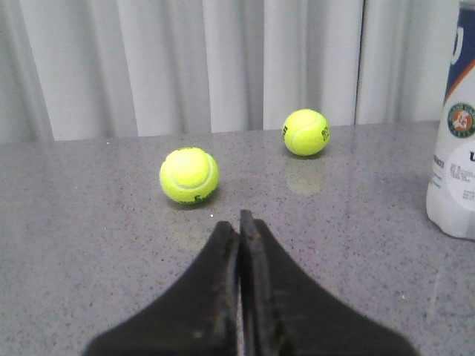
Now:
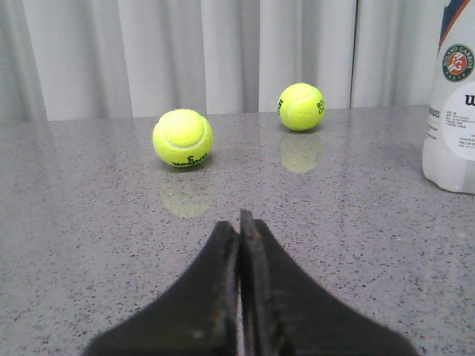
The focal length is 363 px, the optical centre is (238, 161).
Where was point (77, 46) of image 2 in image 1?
[81, 66]
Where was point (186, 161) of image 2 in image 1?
[193, 200]
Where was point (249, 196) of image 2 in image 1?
hidden
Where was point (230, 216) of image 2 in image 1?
hidden
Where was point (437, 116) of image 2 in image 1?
[442, 166]
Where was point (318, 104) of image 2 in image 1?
[323, 132]
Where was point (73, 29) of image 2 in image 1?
[76, 50]
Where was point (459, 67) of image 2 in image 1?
[464, 125]
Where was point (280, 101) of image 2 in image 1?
[285, 127]
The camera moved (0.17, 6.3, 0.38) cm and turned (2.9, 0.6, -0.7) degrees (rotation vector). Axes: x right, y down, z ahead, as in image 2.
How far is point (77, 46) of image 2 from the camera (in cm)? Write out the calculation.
Match in image 1: (81, 66)
Lens distortion: small
With the camera's turn undone = (81, 66) rotated by (-2.9, -0.6, 0.7) degrees = (79, 83)
Disparity in y = 83 - 46 = 37 px
Pixels from centre = 83 - 161 = -78 px
Depth = (focal length * move down - pixels from centre * move ahead) / disparity = (363 * 6.3 - (-78) * 0.38) / 37 = (2286.9 - (-29.64)) / 37 = 2316.54 / 37 = 62.6 cm
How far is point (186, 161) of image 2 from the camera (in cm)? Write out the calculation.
Match in image 1: (193, 200)
Lens distortion: small
With the camera's turn undone = (193, 200) rotated by (-2.9, -0.6, 0.7) degrees = (188, 218)
Disparity in y = 218 - 161 = 57 px
Pixels from centre = 218 - 161 = 57 px
Depth = (focal length * move down - pixels from centre * move ahead) / disparity = (363 * 6.3 - 57 * 0.38) / 57 = (2286.9 - 21.66) / 57 = 2265.24 / 57 = 39.7 cm
